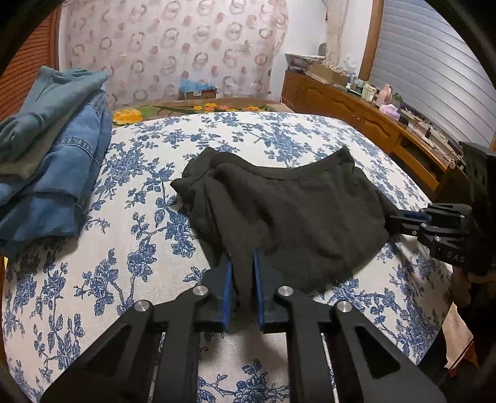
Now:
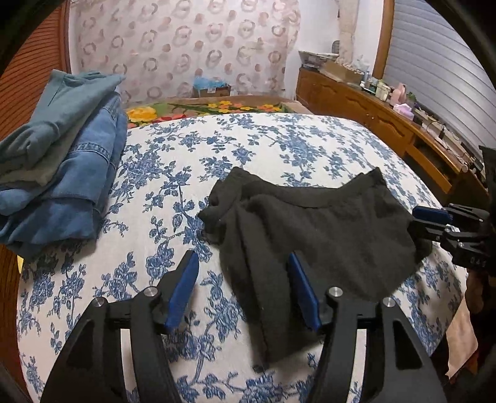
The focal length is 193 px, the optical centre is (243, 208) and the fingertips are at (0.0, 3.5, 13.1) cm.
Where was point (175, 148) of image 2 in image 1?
[159, 145]
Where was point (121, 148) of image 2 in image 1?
[105, 146]
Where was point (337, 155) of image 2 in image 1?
[323, 151]
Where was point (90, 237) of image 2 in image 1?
[71, 234]
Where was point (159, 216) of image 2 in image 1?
[141, 212]
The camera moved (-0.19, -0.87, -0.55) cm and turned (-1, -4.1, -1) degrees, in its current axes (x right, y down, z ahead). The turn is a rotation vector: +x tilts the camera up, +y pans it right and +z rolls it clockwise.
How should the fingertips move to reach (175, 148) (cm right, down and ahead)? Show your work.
Match in image 1: (159, 145)
Lens distortion: too large to triangulate
Depth ≈ 25.5 cm
Right of the camera ≈ -9.7 cm
Down from the camera ≈ -8.7 cm
From the fingertips = (right, down, depth) - fingertips = (-9.7, -8.7, 25.5) - (0.0, 3.5, 13.1) = (-9.7, -12.2, 12.4) cm
If I closed now, would that point be between the fingertips? no
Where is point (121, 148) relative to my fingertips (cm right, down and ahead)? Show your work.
Match in image 1: (105, 146)
Lens distortion: too large to triangulate
Depth ≈ 23.4 cm
Right of the camera ≈ -18.1 cm
Down from the camera ≈ -9.0 cm
From the fingertips = (right, down, depth) - fingertips = (-18.1, -9.0, 23.4) - (0.0, 3.5, 13.1) = (-18.1, -12.5, 10.3) cm
If I closed now, would that point be between the fingertips? no
